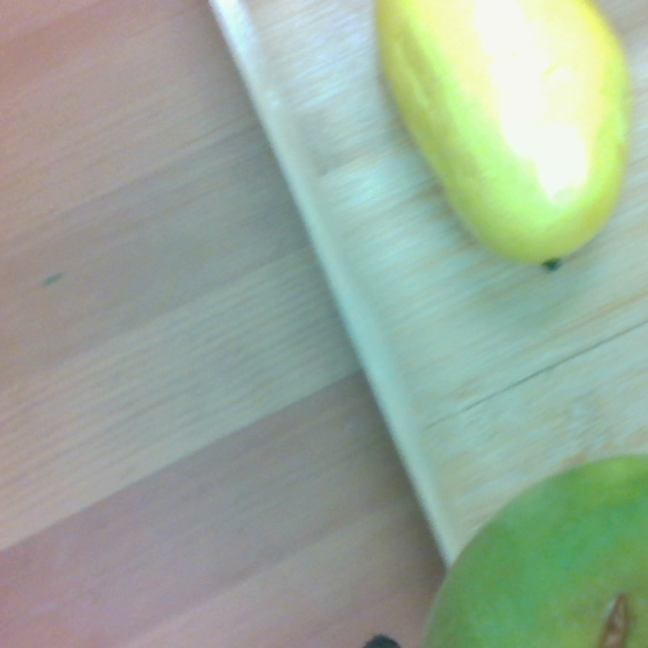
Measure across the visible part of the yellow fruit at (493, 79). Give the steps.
Actual size ≈ 6.5 cm
Opposite edges: (409, 129), (603, 15)
Size in pixels = √((603 − 409)² + (129 − 15)²) = 225 px
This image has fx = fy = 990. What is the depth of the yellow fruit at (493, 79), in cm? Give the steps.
Distance from the camera = focal length × actual size / size in pixels = 990 × 6.5 / 225 = 28.6 cm
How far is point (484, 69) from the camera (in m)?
0.282
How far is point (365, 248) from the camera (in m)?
0.324
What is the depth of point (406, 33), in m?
0.293
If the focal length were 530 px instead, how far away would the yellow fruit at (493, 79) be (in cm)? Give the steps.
Distance from the camera = focal length × actual size / size in pixels = 530 × 6.5 / 225 = 15.3 cm
